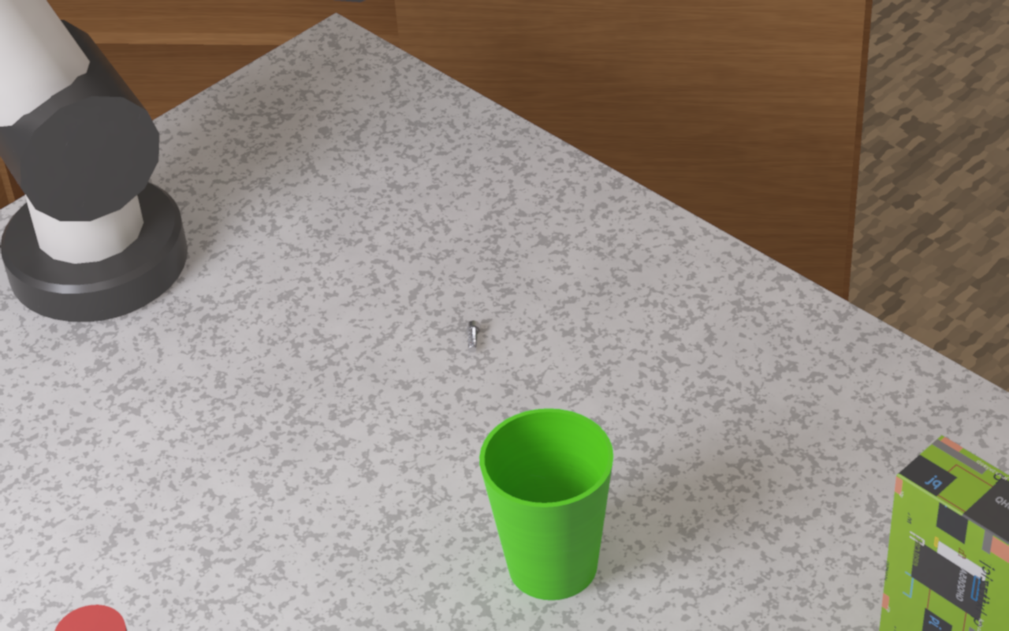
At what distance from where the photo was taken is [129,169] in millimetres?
1363

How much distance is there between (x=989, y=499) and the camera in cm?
104.5

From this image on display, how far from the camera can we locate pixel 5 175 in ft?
6.903

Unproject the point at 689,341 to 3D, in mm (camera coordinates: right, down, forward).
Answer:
(125, 18, 1374)

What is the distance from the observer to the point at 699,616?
3.949ft

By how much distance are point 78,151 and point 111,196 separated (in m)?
0.047

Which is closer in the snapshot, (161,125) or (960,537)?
(960,537)

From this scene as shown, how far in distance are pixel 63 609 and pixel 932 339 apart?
136.8cm

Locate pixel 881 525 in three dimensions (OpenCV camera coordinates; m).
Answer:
(0.231, 0.129, 1.247)

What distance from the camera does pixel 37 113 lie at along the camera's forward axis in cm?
131.3

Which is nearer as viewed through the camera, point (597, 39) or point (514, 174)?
point (514, 174)

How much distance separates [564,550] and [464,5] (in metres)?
0.827

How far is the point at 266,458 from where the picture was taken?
4.321 feet

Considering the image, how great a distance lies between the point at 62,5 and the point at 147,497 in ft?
2.784

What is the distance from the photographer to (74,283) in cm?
140.0

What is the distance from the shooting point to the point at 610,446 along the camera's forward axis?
1.175 metres
